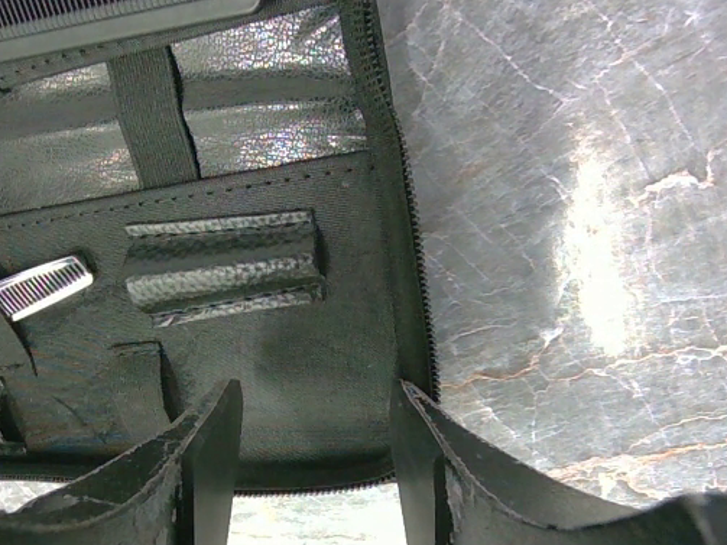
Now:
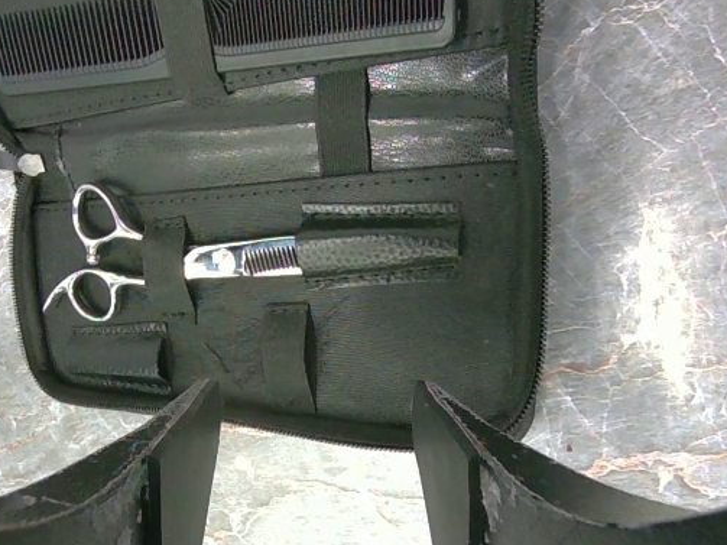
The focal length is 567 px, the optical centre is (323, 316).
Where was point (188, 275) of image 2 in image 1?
[14, 320]
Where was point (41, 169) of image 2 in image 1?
out of view
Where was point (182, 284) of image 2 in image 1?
[9, 330]
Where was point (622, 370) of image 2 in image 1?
[545, 371]
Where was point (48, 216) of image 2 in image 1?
out of view
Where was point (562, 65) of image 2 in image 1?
[427, 2]
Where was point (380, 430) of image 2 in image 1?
[278, 476]
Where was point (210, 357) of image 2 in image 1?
[65, 415]
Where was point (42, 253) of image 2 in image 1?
out of view
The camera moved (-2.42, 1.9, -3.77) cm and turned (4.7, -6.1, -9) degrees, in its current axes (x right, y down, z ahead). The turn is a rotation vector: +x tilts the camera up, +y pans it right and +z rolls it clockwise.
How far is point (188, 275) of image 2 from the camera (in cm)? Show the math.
Same point in image 1: (14, 320)
Lens distortion: small
Corrected for the turn = (14, 320) rotated by (-4.7, 6.1, 9) degrees = (87, 324)
Disparity in x = 87 - 188 = -101 px
Pixels from centre = 87 - 323 = -236 px
Depth = (focal length × move right - pixels from centre × move ahead) / disparity = (567 × (-2.42) - (-236) × (-3.77)) / (-101) = (-1372.14 - 889.72) / (-101) = -2261.86 / (-101) = 22.4 cm
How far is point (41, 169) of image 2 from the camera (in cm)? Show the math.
Same point in image 1: out of view, so can't triangulate
Estimated depth ≈ 23.5 cm
